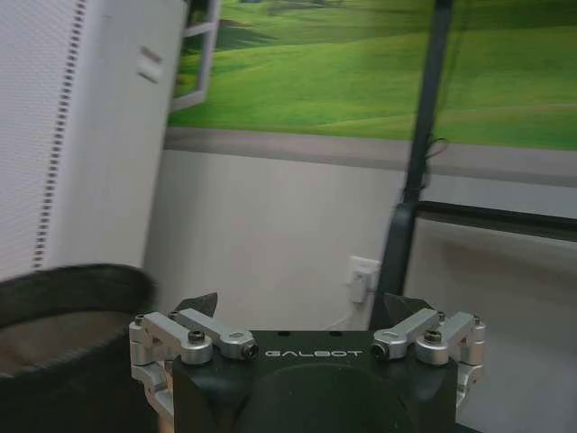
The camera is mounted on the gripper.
Prompt: Is the trash bin @ (68,317) more distant from the camera than 300 millimeters? Write 1 for yes and 0 for no.
Response: 1

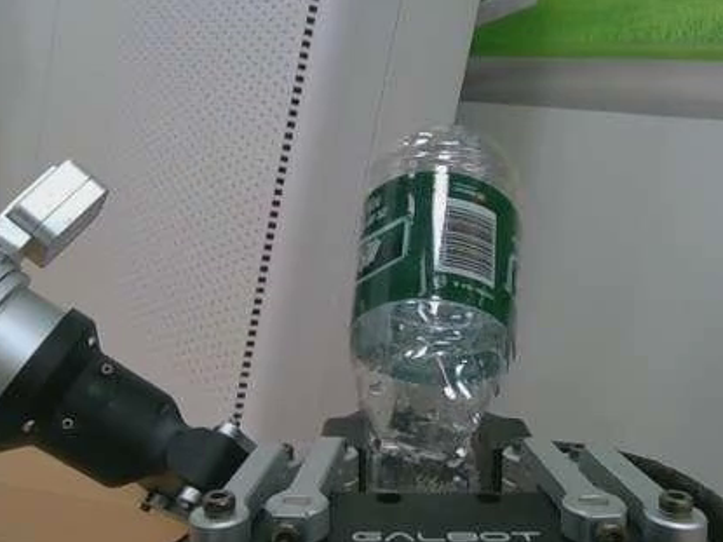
Prompt: Is the surface at (262,267) more distant from the camera than 1400 millimeters? Write 1 for yes and 0 for no.
Response: 0

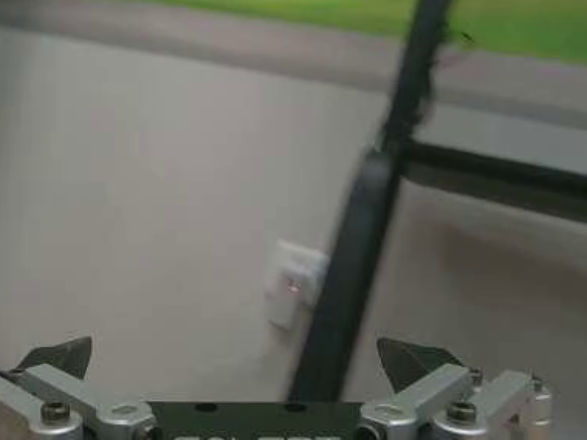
Prompt: Is the surface at (440,290) more distant from the camera than 400 millimeters? Write 1 for yes and 0 for no.
Response: 1

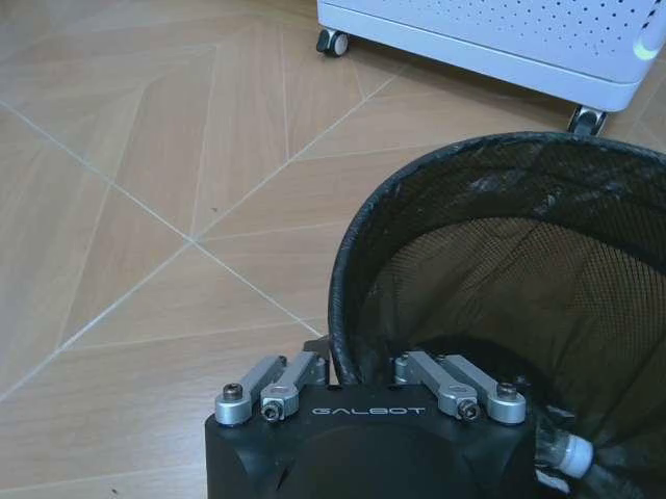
Prompt: Is the surface at (511,75) more distant from the camera than 300 millimeters? Write 1 for yes and 0 for no.
Response: 1

